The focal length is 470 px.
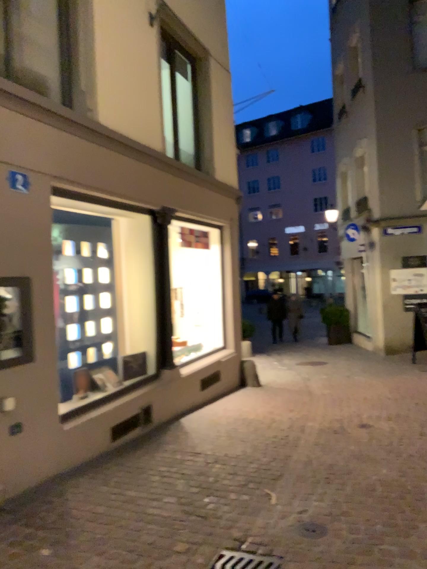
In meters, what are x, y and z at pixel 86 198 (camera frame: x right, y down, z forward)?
(-1.16, -0.74, 4.39)

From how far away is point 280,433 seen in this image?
4996 mm

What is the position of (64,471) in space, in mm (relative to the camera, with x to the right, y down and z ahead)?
(-1215, 1584, 3896)

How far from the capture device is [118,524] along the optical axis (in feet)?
9.91

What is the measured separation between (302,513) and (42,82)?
13.2ft

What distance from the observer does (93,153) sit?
14.4ft

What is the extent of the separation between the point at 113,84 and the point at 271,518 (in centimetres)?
409

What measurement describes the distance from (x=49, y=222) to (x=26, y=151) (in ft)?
1.85

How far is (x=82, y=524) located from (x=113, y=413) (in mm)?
1637

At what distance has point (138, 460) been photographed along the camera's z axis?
13.8 feet

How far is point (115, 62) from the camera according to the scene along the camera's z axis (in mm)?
4742

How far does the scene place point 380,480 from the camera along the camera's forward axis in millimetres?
3629

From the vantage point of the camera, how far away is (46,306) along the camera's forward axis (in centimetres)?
375

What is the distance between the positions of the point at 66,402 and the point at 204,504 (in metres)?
1.94

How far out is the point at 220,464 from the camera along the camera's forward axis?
4070 millimetres

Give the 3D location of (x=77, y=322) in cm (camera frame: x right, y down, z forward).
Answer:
(-138, 45, 487)

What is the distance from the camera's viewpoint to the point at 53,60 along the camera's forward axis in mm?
4312
